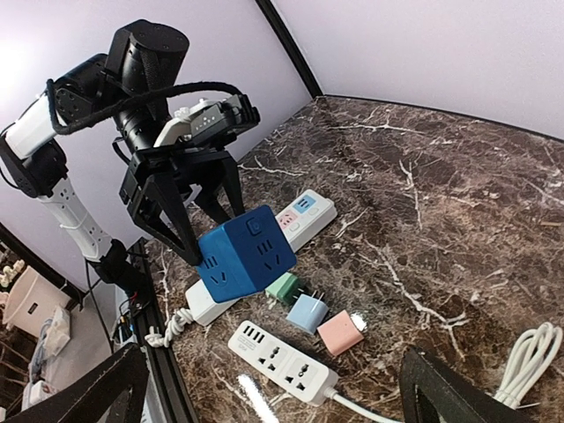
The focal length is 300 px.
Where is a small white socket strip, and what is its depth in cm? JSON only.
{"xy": [302, 376], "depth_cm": 31.2}
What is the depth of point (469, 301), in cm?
29.4
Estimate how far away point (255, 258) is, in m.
0.229
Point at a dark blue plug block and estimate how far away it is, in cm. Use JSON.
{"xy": [248, 253], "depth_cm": 22.6}
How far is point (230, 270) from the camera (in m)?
0.228
